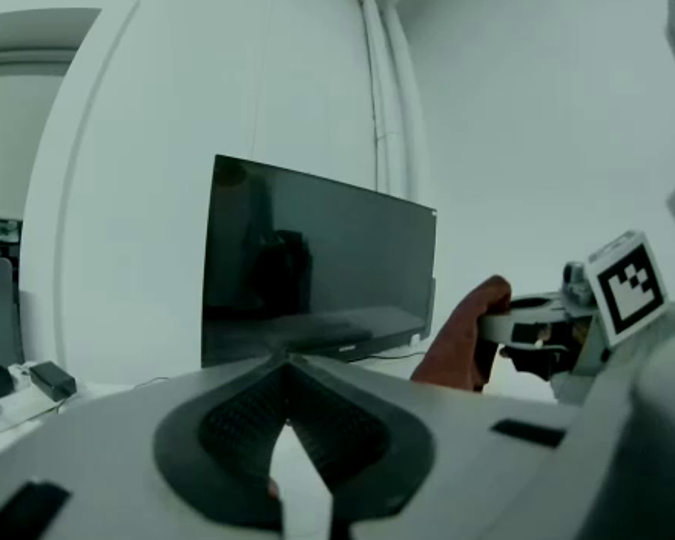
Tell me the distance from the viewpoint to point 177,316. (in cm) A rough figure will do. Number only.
48
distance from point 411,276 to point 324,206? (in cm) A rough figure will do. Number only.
33
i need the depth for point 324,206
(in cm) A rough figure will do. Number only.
44
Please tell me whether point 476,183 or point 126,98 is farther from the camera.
point 476,183
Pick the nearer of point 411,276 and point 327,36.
point 411,276
